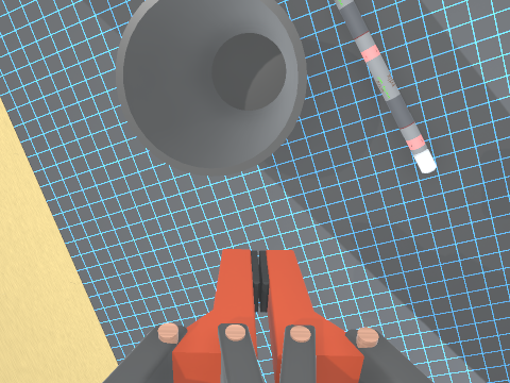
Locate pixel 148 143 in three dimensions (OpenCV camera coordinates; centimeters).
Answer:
(-4.0, -1.8, 16.7)

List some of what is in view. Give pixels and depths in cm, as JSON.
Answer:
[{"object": "pen", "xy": [386, 84], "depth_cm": 24.4}, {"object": "cup", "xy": [210, 82], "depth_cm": 25.5}]

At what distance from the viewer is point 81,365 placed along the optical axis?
1257mm

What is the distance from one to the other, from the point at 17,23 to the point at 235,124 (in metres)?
0.157

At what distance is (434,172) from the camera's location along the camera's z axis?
0.261 m

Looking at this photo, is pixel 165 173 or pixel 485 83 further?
pixel 165 173

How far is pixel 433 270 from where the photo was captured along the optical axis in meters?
0.277

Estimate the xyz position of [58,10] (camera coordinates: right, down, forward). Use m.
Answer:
(-0.118, -0.108, 0.262)

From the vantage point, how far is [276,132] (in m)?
0.169

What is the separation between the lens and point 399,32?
0.244m

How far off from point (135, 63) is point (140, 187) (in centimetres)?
13.0

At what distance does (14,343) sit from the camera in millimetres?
1268

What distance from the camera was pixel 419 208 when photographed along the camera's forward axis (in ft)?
0.879

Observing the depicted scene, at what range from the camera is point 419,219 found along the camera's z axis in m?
0.270

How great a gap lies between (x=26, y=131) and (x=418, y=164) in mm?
242

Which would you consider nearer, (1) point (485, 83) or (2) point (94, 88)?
(1) point (485, 83)

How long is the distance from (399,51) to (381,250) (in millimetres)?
114
